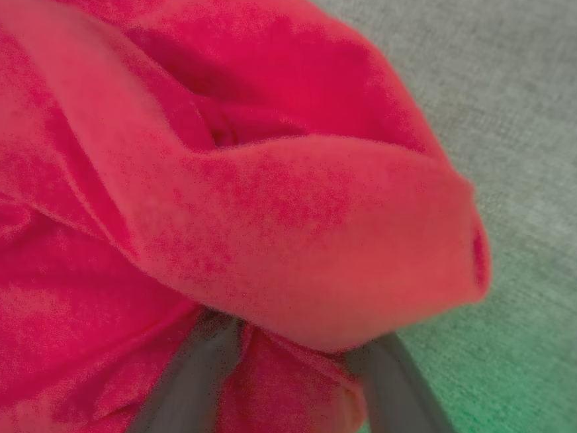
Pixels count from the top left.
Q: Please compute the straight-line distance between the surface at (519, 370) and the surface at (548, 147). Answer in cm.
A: Around 5.4 centimeters, point to point.
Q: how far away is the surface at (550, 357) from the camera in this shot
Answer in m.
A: Roughly 0.075 meters from the viewpoint.
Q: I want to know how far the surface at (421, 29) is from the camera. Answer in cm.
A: I'd say 8.7 centimeters.
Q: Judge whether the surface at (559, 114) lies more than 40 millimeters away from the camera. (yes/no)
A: yes
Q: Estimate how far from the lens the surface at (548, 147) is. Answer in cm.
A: Its depth is about 7.7 centimeters.
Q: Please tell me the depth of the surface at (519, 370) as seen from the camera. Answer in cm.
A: That's 7.6 centimeters.
